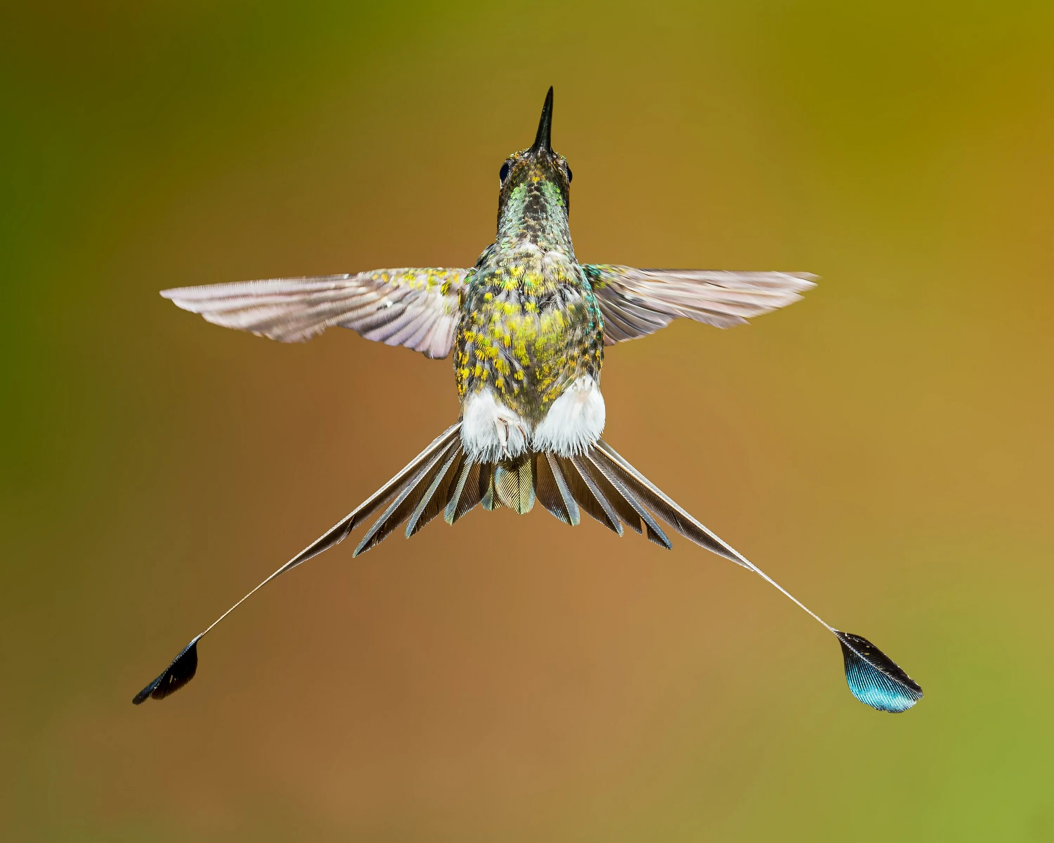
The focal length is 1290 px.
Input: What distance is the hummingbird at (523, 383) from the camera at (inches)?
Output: Maybe 8.0 inches.
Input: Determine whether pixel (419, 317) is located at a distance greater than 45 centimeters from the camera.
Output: no
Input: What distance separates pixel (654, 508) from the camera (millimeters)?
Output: I'd estimate 194 millimeters.
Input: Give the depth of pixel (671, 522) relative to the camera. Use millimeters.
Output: It's 190 millimeters away.
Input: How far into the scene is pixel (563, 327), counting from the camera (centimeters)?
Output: Roughly 20.0 centimeters from the viewpoint.
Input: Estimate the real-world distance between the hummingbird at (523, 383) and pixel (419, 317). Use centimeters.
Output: I'd say 2.5 centimeters.
